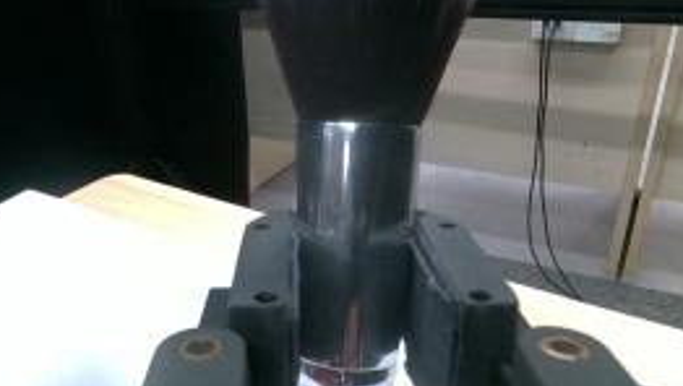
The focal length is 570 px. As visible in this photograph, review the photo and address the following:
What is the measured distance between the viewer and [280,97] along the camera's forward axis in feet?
5.299

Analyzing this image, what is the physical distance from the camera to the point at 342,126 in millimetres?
90

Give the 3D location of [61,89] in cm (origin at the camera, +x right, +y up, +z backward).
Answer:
(-63.4, 23.3, -124.8)

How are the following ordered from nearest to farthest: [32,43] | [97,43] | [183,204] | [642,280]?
[183,204], [32,43], [97,43], [642,280]

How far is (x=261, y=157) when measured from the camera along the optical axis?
5.757ft

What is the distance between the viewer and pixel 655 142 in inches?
48.78

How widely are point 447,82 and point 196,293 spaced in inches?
44.22

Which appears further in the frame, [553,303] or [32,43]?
[32,43]

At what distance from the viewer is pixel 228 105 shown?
1293 millimetres

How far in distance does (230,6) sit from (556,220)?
3.054ft

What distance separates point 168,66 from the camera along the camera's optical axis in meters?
1.315

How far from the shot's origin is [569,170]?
4.429 feet

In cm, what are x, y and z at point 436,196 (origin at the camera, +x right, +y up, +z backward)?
(25.8, -1.3, -158.1)

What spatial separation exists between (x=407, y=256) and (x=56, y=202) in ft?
1.649

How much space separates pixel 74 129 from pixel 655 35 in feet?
4.074

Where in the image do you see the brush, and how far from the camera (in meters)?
(355, 251), 0.093 meters

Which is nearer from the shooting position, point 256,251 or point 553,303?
point 256,251

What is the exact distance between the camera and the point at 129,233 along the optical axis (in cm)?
45.5
